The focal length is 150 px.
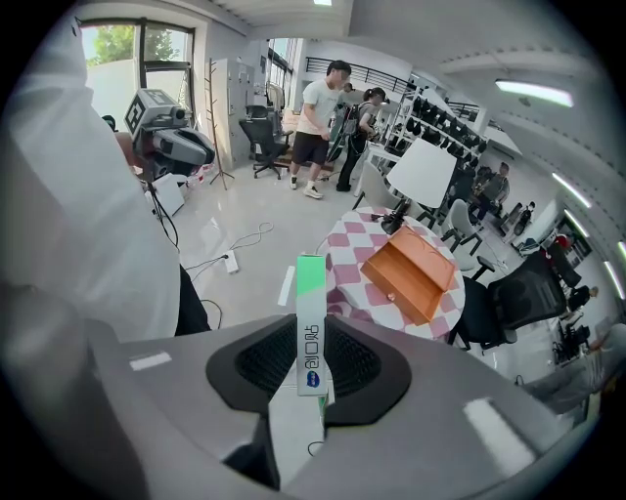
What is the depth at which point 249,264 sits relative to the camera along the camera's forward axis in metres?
1.231

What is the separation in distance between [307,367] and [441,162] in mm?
564

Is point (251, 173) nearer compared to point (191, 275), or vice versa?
point (191, 275)

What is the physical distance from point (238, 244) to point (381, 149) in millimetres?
2164

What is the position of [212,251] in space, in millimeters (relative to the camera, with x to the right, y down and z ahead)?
(-964, 52, 1261)

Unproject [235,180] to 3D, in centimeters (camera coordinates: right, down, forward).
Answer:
(-127.9, -108.5, 214.6)

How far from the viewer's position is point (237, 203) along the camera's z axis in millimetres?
1755

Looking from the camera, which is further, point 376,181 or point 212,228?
point 212,228

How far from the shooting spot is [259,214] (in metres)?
1.663

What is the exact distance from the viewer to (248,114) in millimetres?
1409

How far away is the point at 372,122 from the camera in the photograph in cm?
158.9

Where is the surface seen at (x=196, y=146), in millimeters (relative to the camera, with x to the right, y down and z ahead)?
(-177, -150, 163)

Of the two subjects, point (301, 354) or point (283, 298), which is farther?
point (283, 298)

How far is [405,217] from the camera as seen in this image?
0.679 meters

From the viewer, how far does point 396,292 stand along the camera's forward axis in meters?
0.356

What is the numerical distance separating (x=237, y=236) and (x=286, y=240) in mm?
509

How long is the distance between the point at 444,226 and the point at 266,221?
178.2cm

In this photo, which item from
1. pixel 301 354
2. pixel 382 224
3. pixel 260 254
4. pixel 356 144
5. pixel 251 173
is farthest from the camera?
pixel 251 173

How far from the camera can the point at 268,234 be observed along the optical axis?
147.7cm

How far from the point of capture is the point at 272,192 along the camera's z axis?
198.8 centimetres

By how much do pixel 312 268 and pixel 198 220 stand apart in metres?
1.983

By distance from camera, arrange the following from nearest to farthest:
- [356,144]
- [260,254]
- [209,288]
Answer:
[209,288]
[260,254]
[356,144]

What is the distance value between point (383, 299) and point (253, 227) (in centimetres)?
146.0
